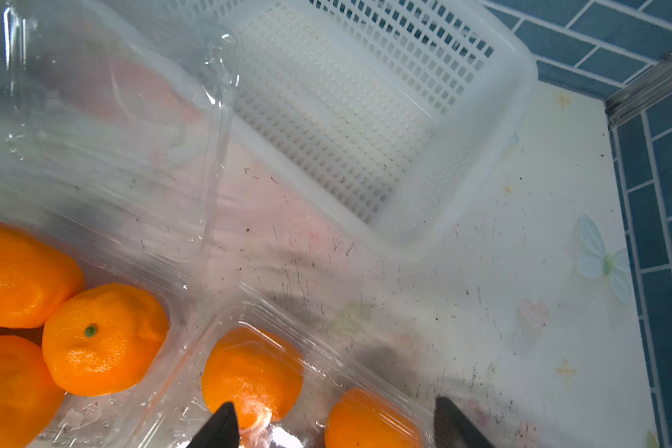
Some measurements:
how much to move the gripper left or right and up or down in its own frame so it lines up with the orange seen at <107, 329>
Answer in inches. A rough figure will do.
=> To line the gripper up with the orange seen at <107, 329> in its own frame, it should move 6 inches to the left and 2 inches down.
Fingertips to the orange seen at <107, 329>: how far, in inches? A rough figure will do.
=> 8 inches, roughly.
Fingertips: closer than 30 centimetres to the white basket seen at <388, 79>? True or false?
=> False
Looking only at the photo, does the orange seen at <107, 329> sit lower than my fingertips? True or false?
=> False.
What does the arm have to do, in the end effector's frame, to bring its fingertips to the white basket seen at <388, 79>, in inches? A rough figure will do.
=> Move 3 inches to the right, 4 inches up and 14 inches forward.
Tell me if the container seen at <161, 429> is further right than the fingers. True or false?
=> False
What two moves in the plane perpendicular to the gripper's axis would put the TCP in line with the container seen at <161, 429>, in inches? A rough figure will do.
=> To center the container seen at <161, 429> on the tool axis, the gripper moves 6 inches to the left and 6 inches down.
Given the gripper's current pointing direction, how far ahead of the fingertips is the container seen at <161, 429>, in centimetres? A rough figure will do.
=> About 9 centimetres.
